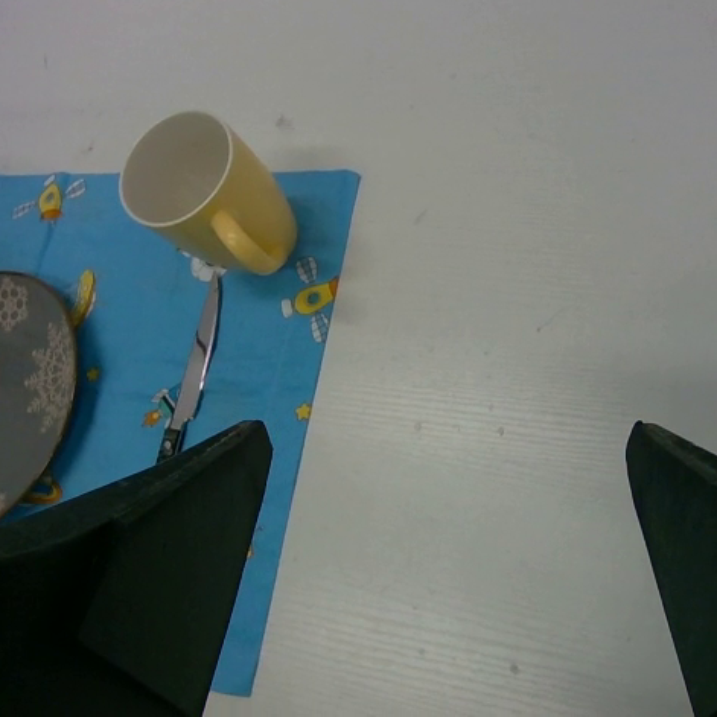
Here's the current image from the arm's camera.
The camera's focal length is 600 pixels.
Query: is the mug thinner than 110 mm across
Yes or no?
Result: Yes
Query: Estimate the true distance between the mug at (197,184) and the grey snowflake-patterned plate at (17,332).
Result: Approx. 218 mm
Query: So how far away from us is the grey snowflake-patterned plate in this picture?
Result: Approx. 475 mm
